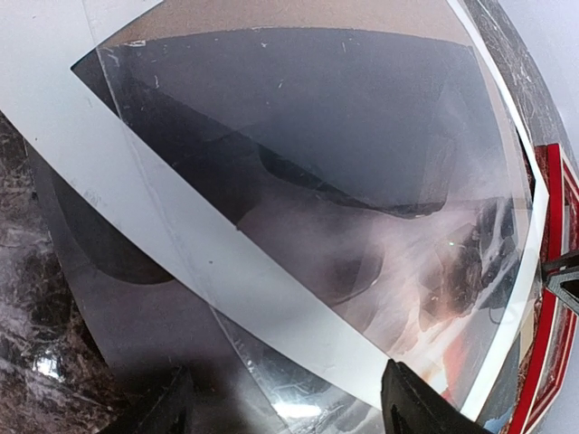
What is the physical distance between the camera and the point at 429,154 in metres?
0.160

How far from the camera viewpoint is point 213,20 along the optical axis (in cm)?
10.2

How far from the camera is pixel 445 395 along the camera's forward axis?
6.81 inches

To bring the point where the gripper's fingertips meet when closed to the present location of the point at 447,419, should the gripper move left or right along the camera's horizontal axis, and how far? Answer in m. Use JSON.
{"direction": "right", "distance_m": 0.036}

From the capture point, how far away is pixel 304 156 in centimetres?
12.0

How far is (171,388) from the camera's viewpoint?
75 mm

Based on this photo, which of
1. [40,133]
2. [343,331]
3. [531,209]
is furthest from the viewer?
[531,209]

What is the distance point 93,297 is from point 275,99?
96 millimetres

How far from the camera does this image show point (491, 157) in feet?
0.672

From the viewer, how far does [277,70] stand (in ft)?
0.379

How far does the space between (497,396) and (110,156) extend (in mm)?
369

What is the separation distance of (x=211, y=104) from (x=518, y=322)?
1.107 feet

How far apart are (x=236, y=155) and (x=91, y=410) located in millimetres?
106

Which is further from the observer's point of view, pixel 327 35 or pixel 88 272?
pixel 327 35

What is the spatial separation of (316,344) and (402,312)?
0.054 metres

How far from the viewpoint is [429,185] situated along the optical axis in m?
0.159

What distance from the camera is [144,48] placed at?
90 millimetres

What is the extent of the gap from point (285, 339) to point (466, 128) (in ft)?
0.602

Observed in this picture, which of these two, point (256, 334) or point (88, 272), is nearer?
point (88, 272)

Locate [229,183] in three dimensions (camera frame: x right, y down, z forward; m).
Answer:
(-0.018, -0.012, 0.106)

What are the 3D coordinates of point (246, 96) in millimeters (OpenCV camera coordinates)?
(-13, -45, 109)

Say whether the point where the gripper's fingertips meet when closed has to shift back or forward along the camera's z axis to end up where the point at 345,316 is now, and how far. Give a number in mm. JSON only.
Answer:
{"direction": "forward", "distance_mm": 36}

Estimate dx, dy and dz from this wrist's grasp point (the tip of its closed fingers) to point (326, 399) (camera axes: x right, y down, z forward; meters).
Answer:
(0.018, 0.028, 0.031)

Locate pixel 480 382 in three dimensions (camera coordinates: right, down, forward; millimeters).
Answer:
(171, 141, 202)

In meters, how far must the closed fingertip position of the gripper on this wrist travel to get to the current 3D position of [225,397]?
0.029

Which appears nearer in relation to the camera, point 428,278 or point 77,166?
point 77,166

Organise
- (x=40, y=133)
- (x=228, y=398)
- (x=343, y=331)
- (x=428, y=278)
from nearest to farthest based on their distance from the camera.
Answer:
(x=40, y=133) < (x=228, y=398) < (x=343, y=331) < (x=428, y=278)
